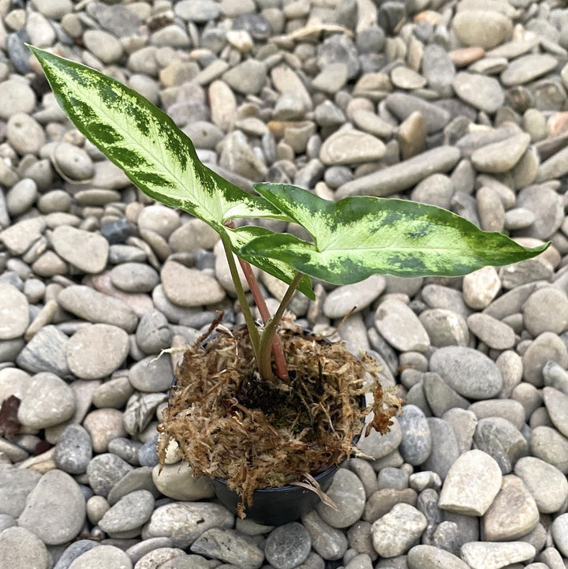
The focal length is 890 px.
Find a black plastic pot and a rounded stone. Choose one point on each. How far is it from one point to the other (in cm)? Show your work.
Black plastic pot: at (277, 497), depth ≈ 33.7 cm
Rounded stone: at (186, 521), depth ≈ 36.1 cm
Difference across the image ≈ 4.0 cm
Depth difference = 36.1 - 33.7 = 2.4 cm
Straight-line distance = √(difference across the image² + depth difference²) = √(4.0² + 2.4²) = 4.7 cm
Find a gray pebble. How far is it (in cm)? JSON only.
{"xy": [97, 307], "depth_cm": 43.7}
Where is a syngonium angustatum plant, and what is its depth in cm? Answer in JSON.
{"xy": [278, 256], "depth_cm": 26.9}
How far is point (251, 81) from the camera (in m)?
0.58
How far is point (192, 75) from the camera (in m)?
0.59
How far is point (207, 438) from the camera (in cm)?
32.9
